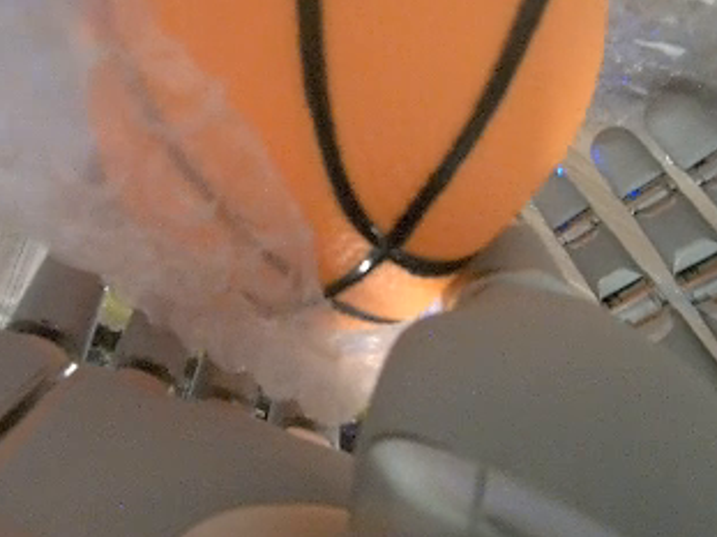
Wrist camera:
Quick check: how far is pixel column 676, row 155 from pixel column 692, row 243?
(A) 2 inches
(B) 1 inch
B
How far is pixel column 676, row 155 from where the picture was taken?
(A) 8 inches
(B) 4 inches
A
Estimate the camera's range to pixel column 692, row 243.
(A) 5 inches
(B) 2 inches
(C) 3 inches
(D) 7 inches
D
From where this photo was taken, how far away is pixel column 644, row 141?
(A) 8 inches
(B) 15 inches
A
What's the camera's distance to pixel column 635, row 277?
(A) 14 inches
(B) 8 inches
B
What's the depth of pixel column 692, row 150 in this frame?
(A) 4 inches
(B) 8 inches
B
